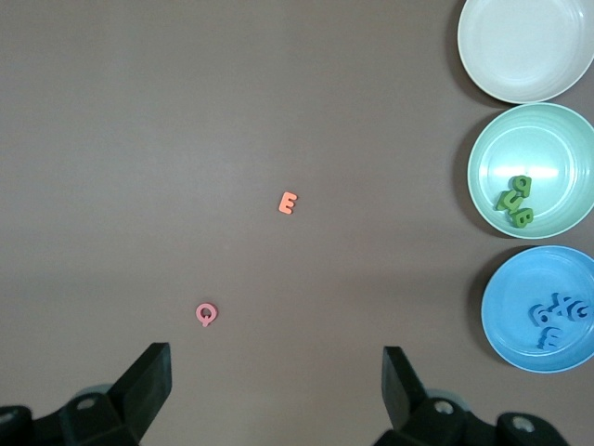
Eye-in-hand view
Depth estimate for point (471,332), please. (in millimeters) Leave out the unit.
570
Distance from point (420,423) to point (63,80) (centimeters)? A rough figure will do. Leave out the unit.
68
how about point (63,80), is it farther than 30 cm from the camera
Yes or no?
yes
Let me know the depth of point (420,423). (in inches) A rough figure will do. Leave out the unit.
4
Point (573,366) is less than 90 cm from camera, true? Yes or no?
yes
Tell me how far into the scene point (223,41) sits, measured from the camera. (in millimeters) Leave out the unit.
548
